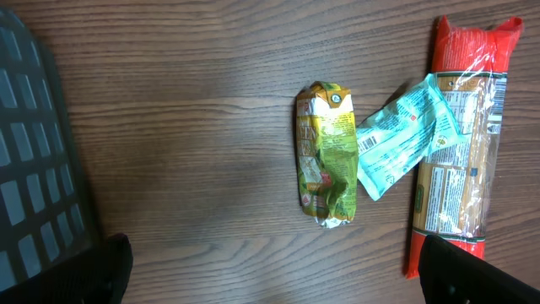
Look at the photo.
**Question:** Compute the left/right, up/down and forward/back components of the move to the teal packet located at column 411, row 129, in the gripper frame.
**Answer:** right by 14.9 cm / down by 3.4 cm / forward by 20.2 cm

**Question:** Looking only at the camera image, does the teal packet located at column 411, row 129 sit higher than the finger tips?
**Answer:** yep

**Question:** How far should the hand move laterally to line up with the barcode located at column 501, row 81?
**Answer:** right by 24.3 cm

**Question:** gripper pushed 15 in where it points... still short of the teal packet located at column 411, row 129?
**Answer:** nope

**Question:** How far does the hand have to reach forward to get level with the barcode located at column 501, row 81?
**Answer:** 22.1 cm

